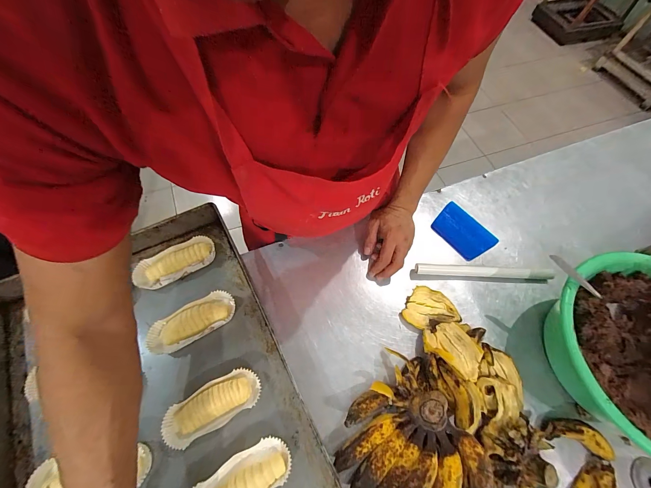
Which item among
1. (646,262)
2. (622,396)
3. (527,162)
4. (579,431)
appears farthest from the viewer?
(527,162)

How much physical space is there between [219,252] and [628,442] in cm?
77.9

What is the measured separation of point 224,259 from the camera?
570 millimetres

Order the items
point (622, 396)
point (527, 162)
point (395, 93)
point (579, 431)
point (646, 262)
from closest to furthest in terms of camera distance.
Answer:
point (395, 93), point (622, 396), point (579, 431), point (646, 262), point (527, 162)

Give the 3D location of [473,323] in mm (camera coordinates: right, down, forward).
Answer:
(280, 151, 529)

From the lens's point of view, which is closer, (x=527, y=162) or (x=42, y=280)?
(x=42, y=280)

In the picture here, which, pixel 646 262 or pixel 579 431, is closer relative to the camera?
pixel 579 431

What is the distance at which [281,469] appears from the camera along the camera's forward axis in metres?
0.41

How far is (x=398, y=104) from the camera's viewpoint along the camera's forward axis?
26.8cm

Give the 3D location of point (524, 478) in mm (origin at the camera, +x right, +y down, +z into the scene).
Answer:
(290, 343, 408)

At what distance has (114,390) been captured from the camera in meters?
0.31

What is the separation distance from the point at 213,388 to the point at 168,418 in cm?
7.4

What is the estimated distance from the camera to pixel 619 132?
804mm

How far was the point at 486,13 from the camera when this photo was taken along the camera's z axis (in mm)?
237

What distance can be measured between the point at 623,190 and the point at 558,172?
6.39 inches

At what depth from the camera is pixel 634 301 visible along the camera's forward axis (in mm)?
451

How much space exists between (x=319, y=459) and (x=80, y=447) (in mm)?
304

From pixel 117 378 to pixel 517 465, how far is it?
0.54 metres

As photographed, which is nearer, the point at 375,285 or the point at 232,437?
the point at 232,437

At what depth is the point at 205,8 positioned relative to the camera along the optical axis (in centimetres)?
13.8

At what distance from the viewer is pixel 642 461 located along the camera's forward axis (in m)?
0.44

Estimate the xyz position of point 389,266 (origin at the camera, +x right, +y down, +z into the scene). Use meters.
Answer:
(0.124, 0.043, 0.541)
